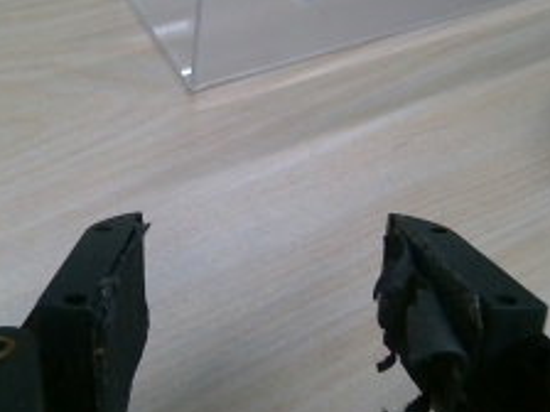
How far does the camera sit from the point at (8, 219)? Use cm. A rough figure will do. 14 cm.
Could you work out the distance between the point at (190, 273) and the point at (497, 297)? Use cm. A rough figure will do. 8 cm.
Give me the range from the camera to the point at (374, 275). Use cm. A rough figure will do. 15 cm.
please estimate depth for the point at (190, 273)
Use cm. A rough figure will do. 14 cm.
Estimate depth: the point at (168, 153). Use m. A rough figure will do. 0.16 m.
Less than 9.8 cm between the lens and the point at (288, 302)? No.
